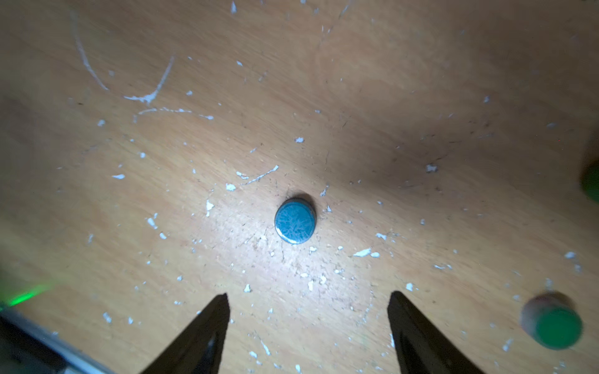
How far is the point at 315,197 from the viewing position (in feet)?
0.563

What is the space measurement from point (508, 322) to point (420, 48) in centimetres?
21.0

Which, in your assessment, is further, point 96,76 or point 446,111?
point 96,76

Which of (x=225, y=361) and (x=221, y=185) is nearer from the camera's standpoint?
(x=221, y=185)

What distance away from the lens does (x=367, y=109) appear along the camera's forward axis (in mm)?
160

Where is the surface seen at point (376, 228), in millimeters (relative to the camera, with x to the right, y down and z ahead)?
(59, 32, 169)

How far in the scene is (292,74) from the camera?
0.162 metres

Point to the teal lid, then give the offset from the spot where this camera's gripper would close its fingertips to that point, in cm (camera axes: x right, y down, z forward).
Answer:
(295, 221), offset (-0.7, -2.4, 6.7)

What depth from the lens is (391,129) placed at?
159mm

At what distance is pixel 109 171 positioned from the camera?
18.9 centimetres

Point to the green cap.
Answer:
[557,326]

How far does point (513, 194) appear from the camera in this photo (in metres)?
0.155

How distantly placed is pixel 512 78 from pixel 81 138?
35.0 cm

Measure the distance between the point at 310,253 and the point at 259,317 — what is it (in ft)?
0.246

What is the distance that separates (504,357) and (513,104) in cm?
18.6

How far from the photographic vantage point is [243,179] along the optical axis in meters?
0.176

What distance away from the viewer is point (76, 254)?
0.665ft

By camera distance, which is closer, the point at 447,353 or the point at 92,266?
the point at 447,353

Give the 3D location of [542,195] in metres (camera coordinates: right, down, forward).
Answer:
(0.176, 0.007, 0.153)
